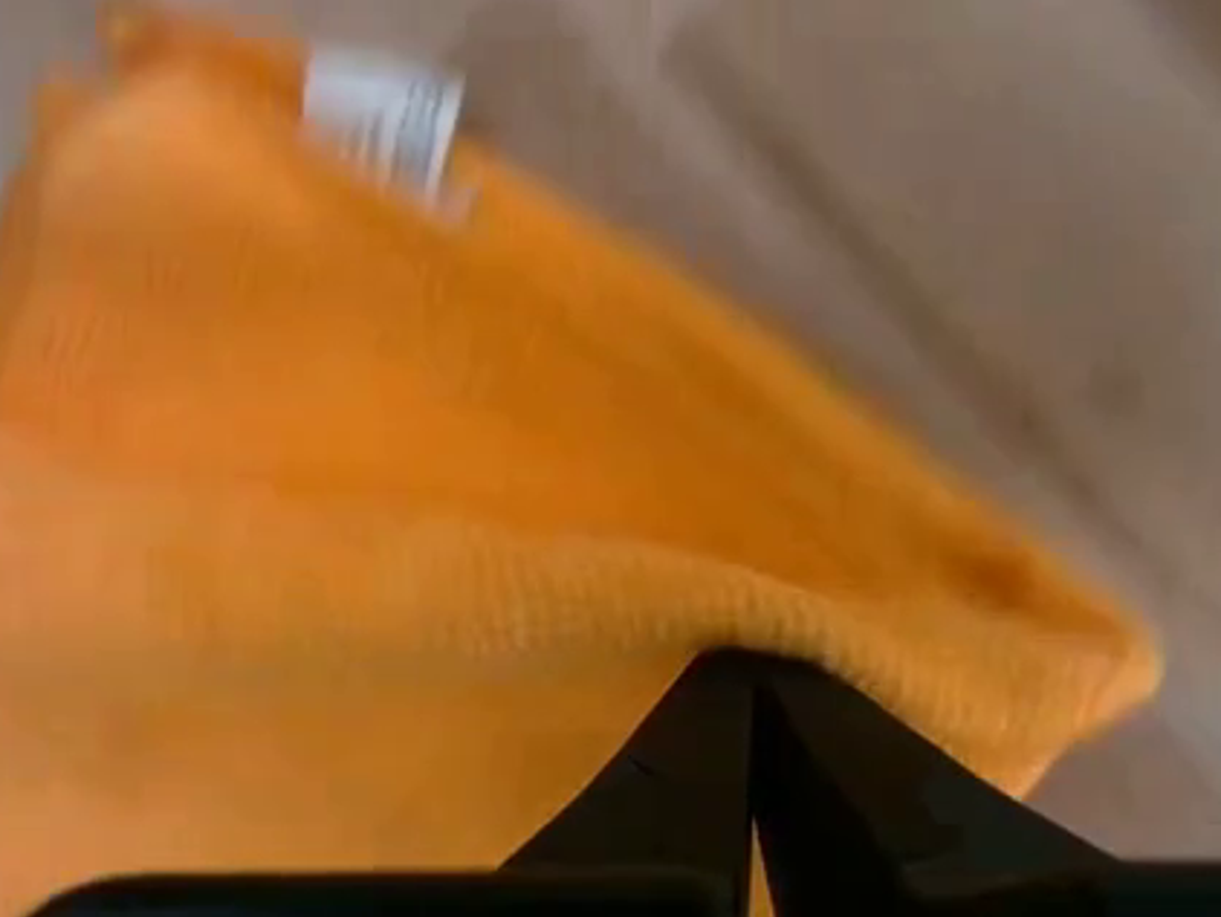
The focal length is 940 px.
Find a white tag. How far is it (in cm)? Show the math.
Location: (389, 114)
Edge pixels: (303, 102), (452, 142)
Apparent size = √((452 - 303)² + (142 - 102)²) = 154 px
Actual size ≈ 2.1 cm
Depth = focal length · actual size / apparent size = 940 · 2.1 / 154 = 12.8 cm
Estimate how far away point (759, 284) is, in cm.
12.6
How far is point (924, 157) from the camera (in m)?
0.122
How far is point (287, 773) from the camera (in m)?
0.137
